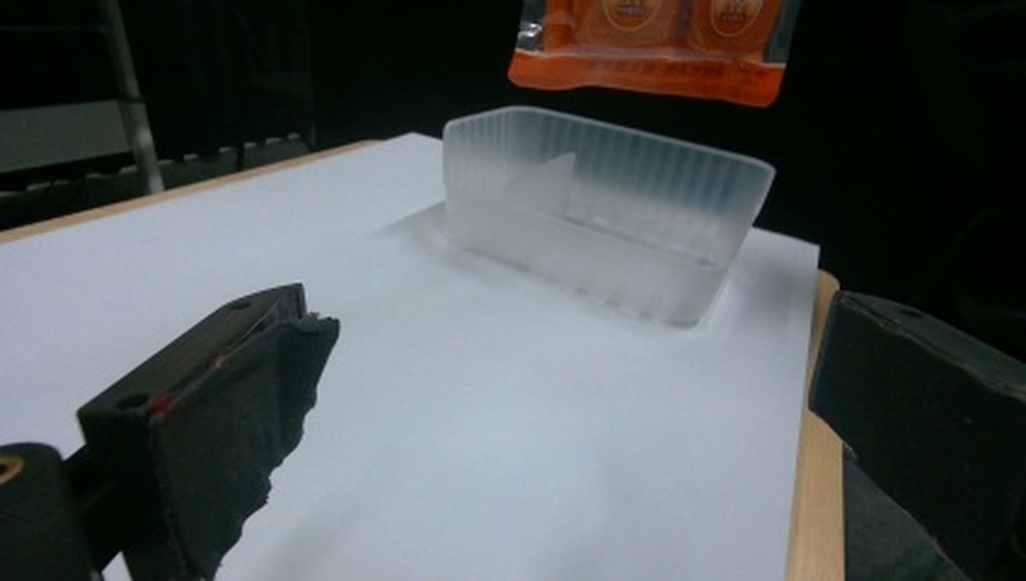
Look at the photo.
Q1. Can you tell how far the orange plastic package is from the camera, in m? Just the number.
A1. 0.316

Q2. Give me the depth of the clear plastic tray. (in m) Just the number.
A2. 0.475

